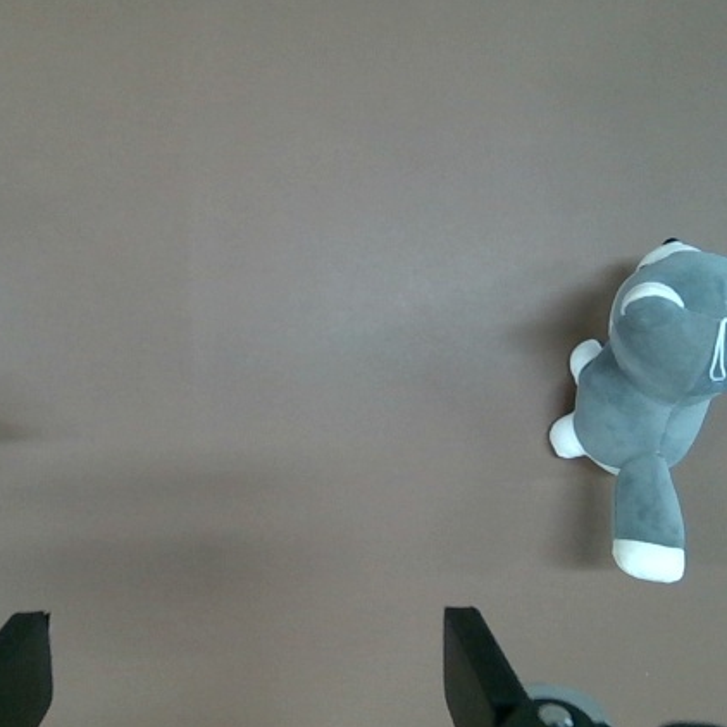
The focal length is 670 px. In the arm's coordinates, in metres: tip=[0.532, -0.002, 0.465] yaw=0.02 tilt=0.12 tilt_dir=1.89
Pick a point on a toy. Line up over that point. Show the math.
Toy: pixel (695, 323)
Spot straight below the gripper: (294, 439)
Offset right in the picture ≈ 0.297 m
Offset up in the picture ≈ 0.094 m
Picture right, in the arm's axes = (cos(yaw), sin(yaw)) = (cos(0.02), sin(0.02)) = (1.000, 0.020)
Picture up, in the arm's axes = (-sin(yaw), cos(yaw)) = (-0.020, 1.000)
Move = offset right · picture right + offset up · picture up = 0.297 · (1.000, 0.020) + 0.094 · (-0.020, 1.000) = (0.295, 0.100) m
Goal = tip + move = (0.532, -0.002) + (0.295, 0.100) = (0.827, 0.098) m
Length of the move = √(0.295² + 0.100²) = 0.311 m
Lined up before the move (within 0.02 m)? 0.311 ≥ 0.02, so no
